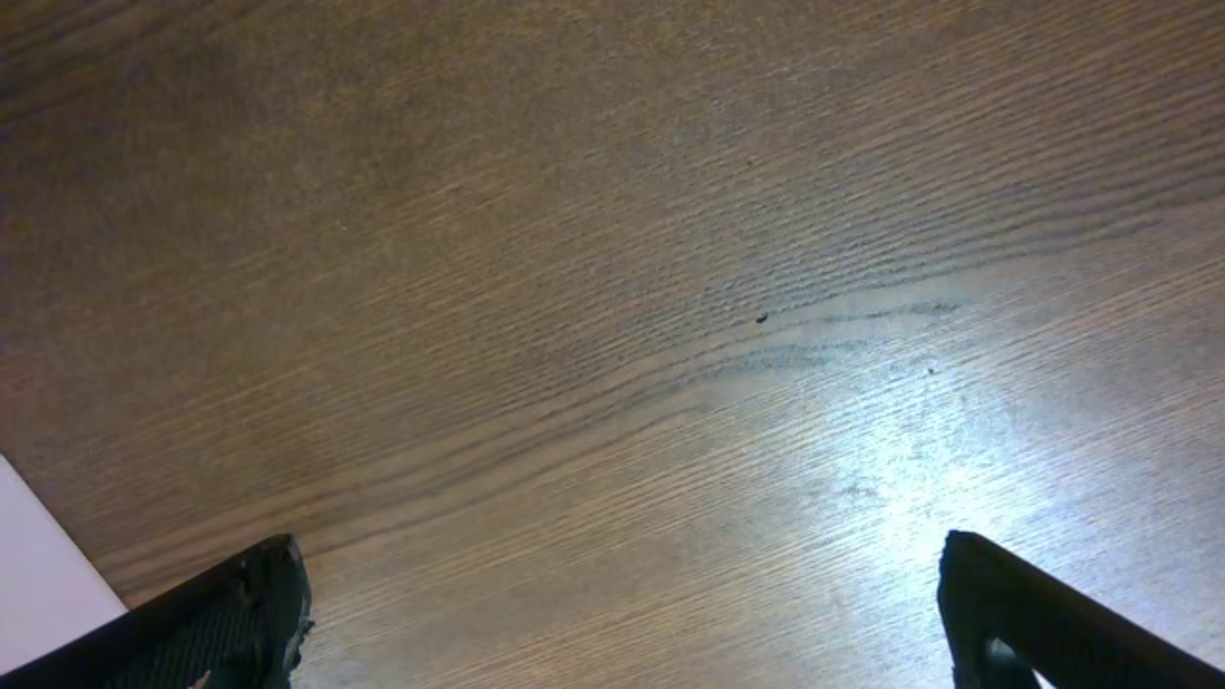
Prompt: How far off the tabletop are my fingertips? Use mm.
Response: Approx. 123 millimeters

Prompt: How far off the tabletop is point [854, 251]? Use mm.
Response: Approx. 0 millimeters

